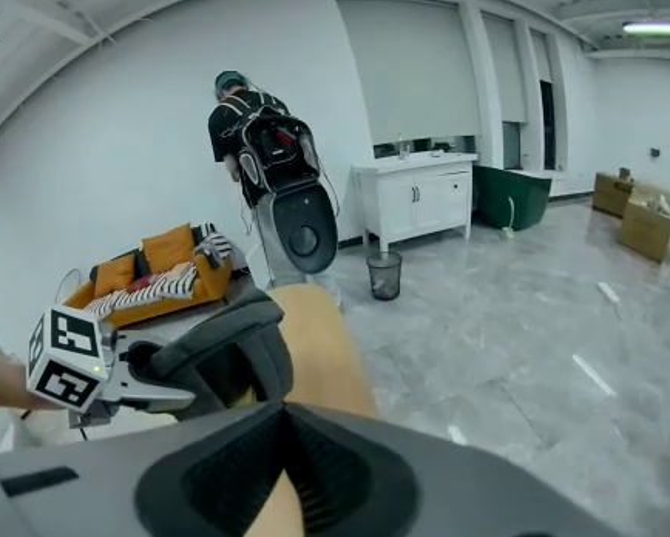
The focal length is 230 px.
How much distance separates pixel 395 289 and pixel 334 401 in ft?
3.547

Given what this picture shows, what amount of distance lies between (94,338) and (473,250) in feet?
7.302

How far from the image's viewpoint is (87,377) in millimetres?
121

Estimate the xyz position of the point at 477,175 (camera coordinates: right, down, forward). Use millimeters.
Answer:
(1338, -876, 2014)

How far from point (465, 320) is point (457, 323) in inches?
2.13

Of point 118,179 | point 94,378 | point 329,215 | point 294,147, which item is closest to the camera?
point 94,378

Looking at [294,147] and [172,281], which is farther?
[172,281]

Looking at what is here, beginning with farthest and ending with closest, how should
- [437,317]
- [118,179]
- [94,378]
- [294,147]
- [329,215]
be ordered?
1. [118,179]
2. [437,317]
3. [329,215]
4. [294,147]
5. [94,378]

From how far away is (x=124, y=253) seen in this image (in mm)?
1661

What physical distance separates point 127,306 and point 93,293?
0.719 metres

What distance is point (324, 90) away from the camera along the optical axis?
168.2 cm

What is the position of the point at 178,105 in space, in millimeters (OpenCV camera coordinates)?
(-1154, -1325, 1391)

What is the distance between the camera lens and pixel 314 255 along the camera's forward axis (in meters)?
1.167

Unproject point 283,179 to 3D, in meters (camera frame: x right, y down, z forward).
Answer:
(-0.228, -0.412, 1.028)

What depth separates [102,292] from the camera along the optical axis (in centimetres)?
145.7

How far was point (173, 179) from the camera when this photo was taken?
159.5 centimetres

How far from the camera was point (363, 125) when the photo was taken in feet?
6.171

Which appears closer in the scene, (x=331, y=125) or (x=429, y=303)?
(x=429, y=303)

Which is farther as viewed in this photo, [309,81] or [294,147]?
[309,81]

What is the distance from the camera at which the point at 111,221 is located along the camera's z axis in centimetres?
151.9

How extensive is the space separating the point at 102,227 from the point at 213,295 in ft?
4.498

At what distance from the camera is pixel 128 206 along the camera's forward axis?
5.031 feet

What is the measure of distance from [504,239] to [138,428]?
301.0 centimetres
